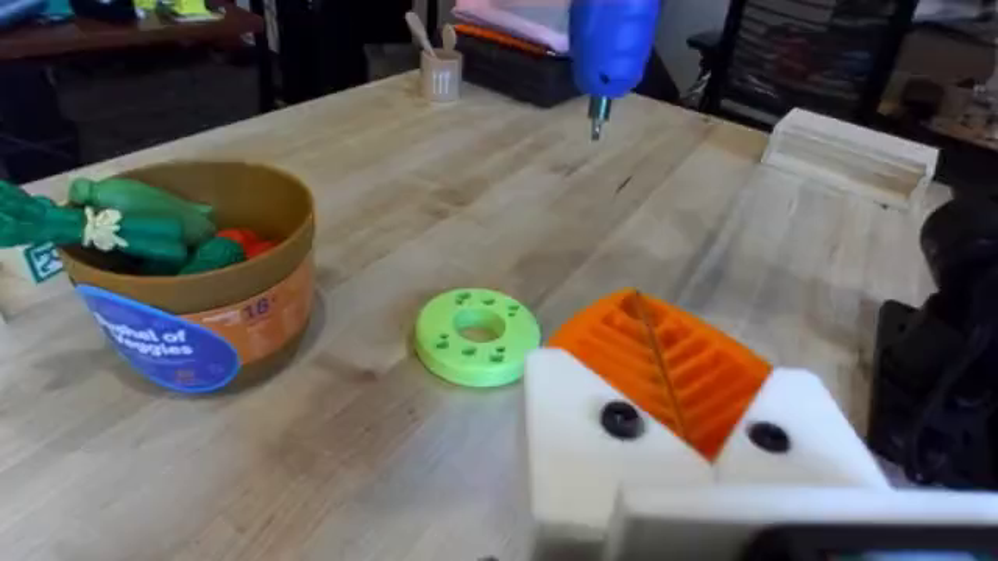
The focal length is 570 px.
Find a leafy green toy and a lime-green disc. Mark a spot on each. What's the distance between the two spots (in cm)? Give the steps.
Leafy green toy: pixel (127, 195), depth ≈ 33.9 cm
Lime-green disc: pixel (476, 326), depth ≈ 41.8 cm
Difference in the image plane ≈ 22.3 cm
Depth difference = 41.8 − 33.9 = 7.9 cm
Straight-line distance = √(difference in the image plane² + depth difference²) = √(22.3² + 7.9²) = 23.7 cm
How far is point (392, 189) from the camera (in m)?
0.59
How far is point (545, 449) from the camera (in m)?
0.11
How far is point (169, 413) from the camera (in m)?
0.34
